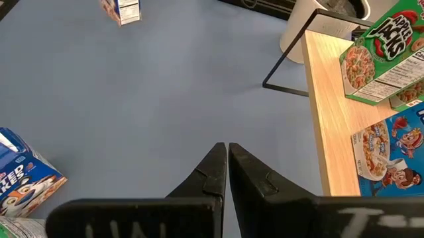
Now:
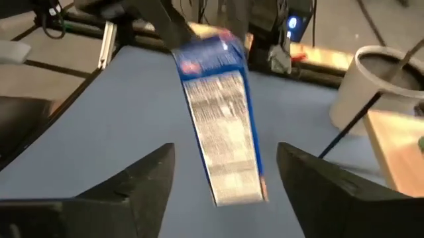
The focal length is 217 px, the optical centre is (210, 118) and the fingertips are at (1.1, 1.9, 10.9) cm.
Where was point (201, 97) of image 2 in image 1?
out of view
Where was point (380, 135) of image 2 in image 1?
[311, 51]
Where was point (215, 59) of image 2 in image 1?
out of view
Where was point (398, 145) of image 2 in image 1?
[324, 58]
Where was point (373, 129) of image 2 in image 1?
[307, 45]
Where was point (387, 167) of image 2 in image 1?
[312, 79]
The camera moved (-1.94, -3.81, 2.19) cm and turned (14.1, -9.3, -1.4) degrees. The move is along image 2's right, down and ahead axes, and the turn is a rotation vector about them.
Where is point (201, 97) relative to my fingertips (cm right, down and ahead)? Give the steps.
Match in image 1: out of view, so can't triangulate
Estimated depth ≈ 13.6 cm
Right of the camera = (x - centre x) · depth / focal length = (201 - 210) · 13.6 / 217 = -0.6 cm
Down from the camera = (y - centre y) · depth / focal length = (97 - 118) · 13.6 / 217 = -1.3 cm
From the fingertips = (right, down, depth) - fingertips = (-0.6, -1.3, 13.6) - (1.1, 1.9, 10.9) = (-1.7, -3.2, 2.7) cm
Between the fingers? no
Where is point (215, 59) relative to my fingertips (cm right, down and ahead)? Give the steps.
Match in image 1: out of view, so can't triangulate
Estimated depth ≈ 12.8 cm
Right of the camera = (x - centre x) · depth / focal length = (215 - 210) · 12.8 / 217 = 0.3 cm
Down from the camera = (y - centre y) · depth / focal length = (59 - 118) · 12.8 / 217 = -3.5 cm
From the fingertips = (right, down, depth) - fingertips = (0.3, -3.5, 12.8) - (1.1, 1.9, 10.9) = (-0.8, -5.4, 1.9) cm
Between the fingers? no
